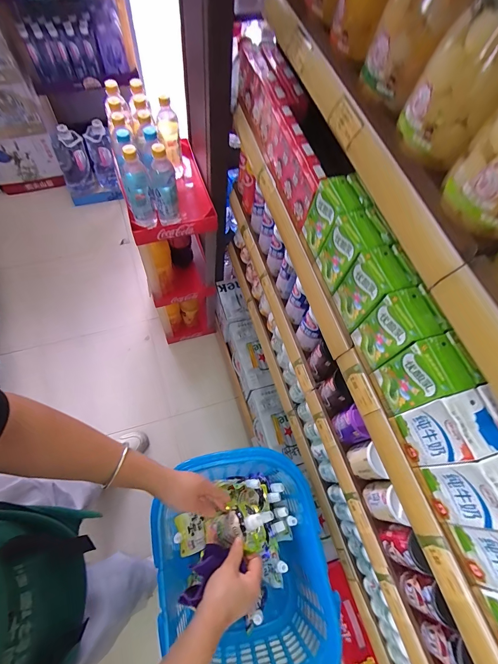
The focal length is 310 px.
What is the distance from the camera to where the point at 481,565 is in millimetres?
333

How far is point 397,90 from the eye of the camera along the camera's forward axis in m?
0.399

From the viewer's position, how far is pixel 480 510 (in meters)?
0.319

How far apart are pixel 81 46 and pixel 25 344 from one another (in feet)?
4.324

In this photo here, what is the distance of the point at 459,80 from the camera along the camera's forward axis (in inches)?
12.95

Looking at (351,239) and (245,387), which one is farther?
(245,387)

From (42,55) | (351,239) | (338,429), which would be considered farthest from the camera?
(42,55)

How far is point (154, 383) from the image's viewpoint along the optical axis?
144.8 centimetres

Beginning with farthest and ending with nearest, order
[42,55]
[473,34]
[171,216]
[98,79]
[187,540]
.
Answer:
[98,79] → [42,55] → [171,216] → [187,540] → [473,34]

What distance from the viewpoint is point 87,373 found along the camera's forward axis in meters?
1.425

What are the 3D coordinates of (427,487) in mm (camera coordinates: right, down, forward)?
(214, 192, 380)

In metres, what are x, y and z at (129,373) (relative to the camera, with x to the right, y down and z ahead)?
(-0.583, 0.207, 1.456)

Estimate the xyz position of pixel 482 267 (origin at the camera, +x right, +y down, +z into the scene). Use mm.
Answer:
(225, -60, 329)

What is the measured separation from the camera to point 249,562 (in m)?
0.457

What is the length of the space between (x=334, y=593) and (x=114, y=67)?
2049mm

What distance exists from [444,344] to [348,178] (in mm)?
267

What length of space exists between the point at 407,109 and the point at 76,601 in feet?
2.692

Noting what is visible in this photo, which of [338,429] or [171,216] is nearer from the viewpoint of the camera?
[338,429]

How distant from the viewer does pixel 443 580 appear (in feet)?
1.191

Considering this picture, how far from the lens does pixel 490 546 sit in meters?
0.319

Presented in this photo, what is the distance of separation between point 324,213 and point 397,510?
17.93 inches

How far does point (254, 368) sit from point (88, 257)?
3.891 ft

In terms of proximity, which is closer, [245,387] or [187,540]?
[187,540]
